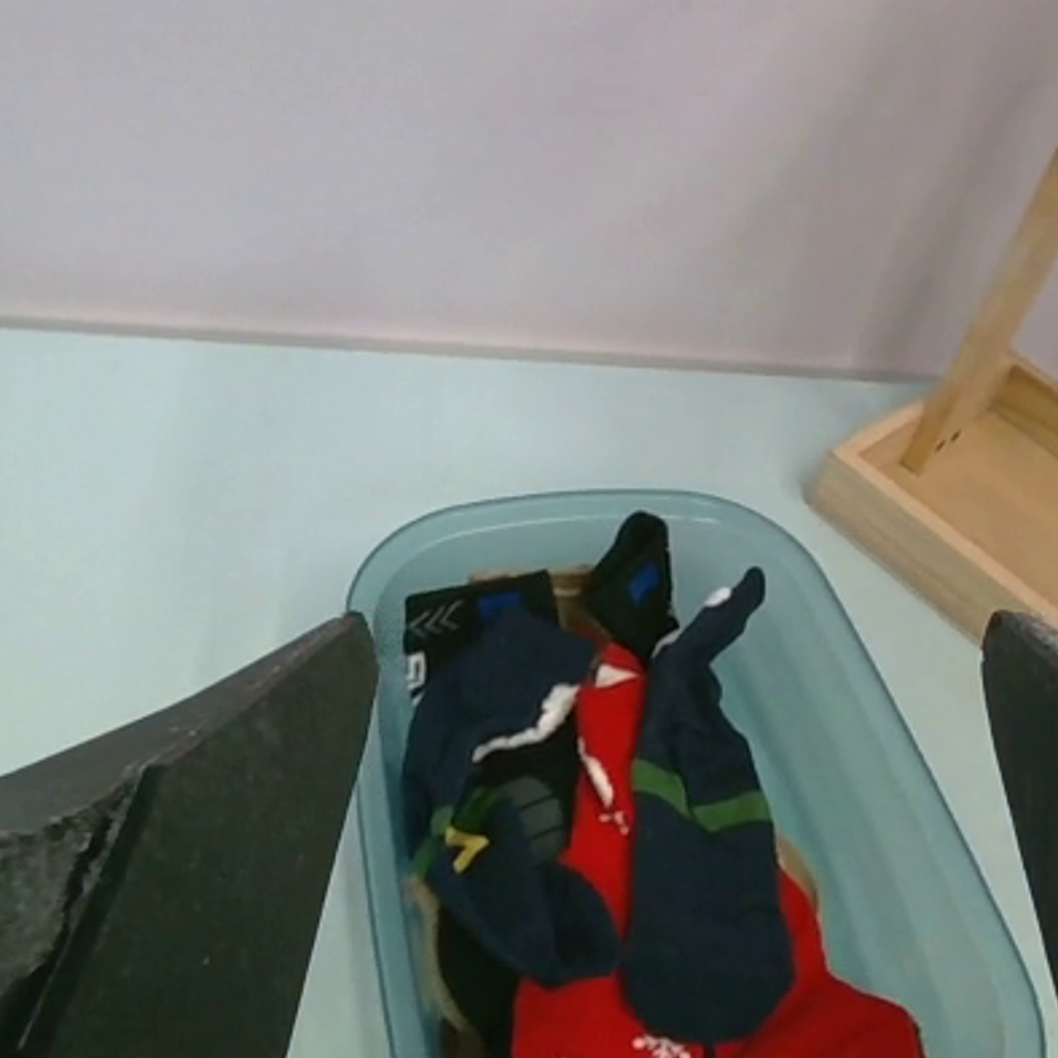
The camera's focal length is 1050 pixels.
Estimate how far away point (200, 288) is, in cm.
70.5
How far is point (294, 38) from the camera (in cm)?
60.2
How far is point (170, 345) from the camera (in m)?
0.701
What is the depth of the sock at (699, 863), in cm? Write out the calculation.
Actual size ≈ 18.4 cm
Endpoints: (682, 629), (713, 1039)
Size in pixels = √((713 − 682)² + (1039 − 629)²) = 411 px
Distance = focal length × actual size ÷ size in pixels = 1050 × 18.4 ÷ 411 = 47.0 cm
